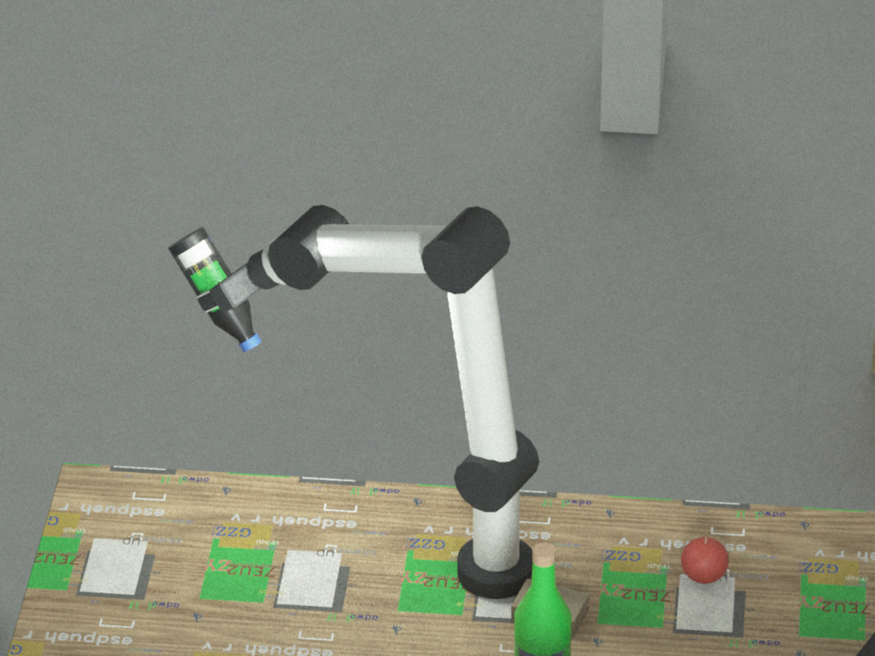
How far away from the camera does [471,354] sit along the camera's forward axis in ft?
16.525

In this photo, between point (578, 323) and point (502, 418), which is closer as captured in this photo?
point (502, 418)

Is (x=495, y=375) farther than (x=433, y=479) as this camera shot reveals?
No

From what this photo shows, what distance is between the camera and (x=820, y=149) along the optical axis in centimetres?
729.2

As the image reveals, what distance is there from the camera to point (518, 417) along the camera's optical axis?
21.699ft

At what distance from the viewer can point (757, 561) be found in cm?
531.3

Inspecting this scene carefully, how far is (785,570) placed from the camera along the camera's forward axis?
5298mm

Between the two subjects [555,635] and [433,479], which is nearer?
[555,635]

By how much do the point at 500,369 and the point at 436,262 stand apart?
0.650 feet

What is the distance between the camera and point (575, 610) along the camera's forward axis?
518.3 centimetres

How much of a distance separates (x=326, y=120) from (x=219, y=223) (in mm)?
404

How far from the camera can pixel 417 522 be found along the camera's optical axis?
212.03 inches

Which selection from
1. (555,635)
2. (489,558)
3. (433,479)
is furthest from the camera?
(433,479)

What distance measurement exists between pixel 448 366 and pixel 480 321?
5.671ft

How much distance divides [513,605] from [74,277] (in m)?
1.993

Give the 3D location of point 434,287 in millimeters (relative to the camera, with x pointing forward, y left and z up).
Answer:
(6928, 6, 75)

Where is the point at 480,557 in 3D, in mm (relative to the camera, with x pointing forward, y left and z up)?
(5241, -61, -324)

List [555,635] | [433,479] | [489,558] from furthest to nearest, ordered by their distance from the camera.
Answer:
1. [433,479]
2. [489,558]
3. [555,635]

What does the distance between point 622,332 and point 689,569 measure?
5.261 ft

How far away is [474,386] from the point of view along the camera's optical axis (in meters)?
5.066

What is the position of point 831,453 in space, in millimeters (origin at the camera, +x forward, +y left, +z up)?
(6527, -691, -221)

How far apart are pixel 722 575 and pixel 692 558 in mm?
52

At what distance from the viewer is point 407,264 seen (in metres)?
5.012
